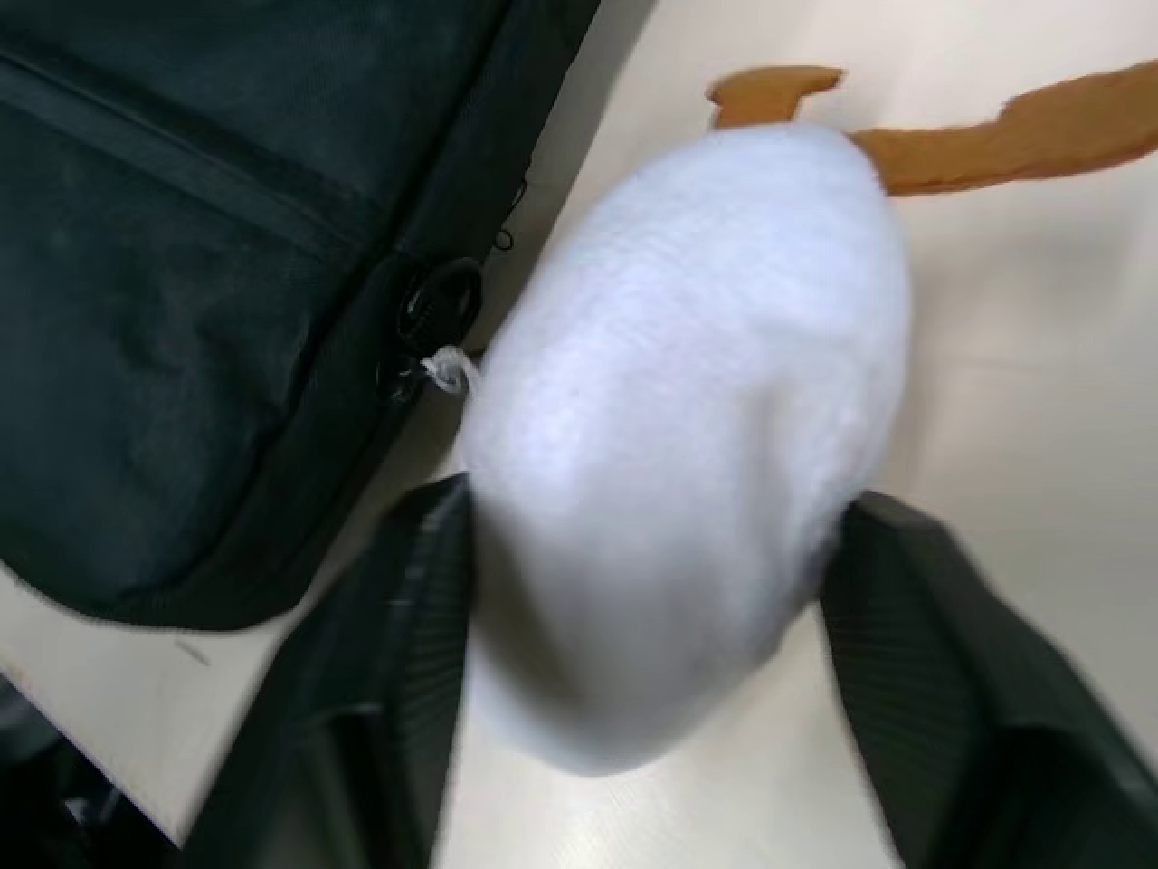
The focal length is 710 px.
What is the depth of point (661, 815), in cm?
10.8
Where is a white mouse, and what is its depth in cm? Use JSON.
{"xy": [677, 424], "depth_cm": 7.8}
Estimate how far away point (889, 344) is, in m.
0.088
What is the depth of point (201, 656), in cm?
16.9
